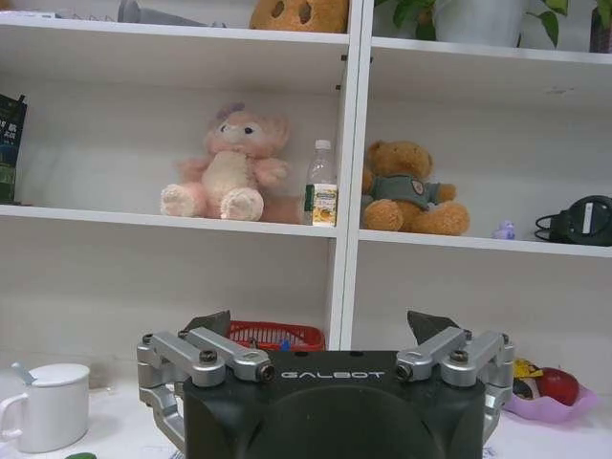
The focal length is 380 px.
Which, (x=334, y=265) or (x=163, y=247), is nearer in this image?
(x=334, y=265)

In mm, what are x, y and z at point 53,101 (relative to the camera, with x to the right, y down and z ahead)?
(-608, -318, 901)

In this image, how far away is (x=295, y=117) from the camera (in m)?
0.90

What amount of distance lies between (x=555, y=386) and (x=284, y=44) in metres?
0.86

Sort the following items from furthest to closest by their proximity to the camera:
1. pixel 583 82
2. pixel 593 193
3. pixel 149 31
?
1. pixel 593 193
2. pixel 583 82
3. pixel 149 31

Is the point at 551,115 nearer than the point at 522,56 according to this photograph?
No

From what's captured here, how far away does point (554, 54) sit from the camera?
663mm

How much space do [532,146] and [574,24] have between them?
303mm

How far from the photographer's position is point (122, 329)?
88.9 cm

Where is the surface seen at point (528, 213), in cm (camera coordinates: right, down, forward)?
(54.6, -4.5, 89.7)

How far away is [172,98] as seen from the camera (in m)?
0.89

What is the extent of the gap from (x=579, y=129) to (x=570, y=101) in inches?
3.99

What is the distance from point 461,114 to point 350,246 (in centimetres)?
49.3

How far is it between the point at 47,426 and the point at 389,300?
2.257ft

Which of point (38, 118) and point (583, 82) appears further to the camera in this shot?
point (38, 118)

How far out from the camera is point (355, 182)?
658 mm

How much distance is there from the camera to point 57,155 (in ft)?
2.95

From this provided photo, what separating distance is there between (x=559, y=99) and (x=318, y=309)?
721mm

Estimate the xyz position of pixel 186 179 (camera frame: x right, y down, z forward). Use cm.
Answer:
(-24.4, -11.2, 79.0)

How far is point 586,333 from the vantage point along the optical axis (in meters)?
0.89

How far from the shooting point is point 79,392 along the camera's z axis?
1.781ft

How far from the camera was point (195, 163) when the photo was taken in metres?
0.80

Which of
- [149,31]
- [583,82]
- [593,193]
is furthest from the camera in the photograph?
[593,193]
